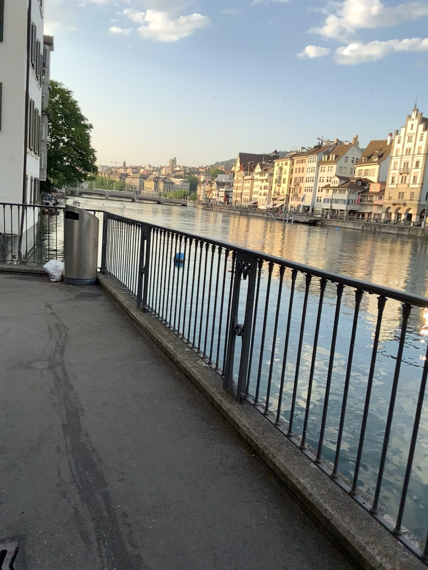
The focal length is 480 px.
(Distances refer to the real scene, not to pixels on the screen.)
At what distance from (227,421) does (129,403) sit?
0.72 metres

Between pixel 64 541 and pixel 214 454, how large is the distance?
3.16 ft

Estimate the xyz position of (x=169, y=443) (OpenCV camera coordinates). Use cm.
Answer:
(-27, 94, 279)

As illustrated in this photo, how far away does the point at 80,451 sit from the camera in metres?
2.62

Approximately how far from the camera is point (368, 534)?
1.94 metres

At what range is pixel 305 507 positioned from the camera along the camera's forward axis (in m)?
2.26

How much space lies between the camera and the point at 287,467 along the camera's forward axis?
7.81 feet

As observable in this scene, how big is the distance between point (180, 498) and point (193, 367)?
1.41 metres

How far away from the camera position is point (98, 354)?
13.7 feet

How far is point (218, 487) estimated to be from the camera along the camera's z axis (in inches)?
94.3

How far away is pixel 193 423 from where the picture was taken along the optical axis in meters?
3.06

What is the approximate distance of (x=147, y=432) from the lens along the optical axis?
9.51 feet

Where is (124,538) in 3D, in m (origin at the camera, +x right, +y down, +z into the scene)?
(-0.38, 1.08, 2.00)

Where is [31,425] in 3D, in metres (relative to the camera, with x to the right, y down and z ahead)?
(-1.11, 0.86, 2.86)

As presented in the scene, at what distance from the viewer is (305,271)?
7.87ft
